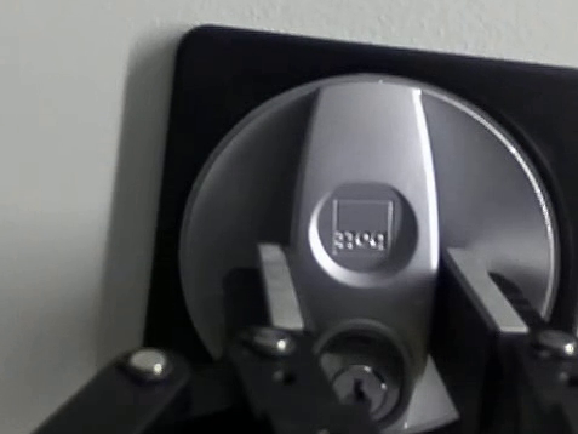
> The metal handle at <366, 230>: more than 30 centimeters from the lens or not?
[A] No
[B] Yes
A
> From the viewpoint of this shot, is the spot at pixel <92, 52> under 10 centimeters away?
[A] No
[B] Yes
A
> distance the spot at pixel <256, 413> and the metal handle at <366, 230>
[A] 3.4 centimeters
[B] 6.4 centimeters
B
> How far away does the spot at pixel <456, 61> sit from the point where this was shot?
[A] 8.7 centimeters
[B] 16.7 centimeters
B
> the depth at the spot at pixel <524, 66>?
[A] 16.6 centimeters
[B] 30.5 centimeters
A
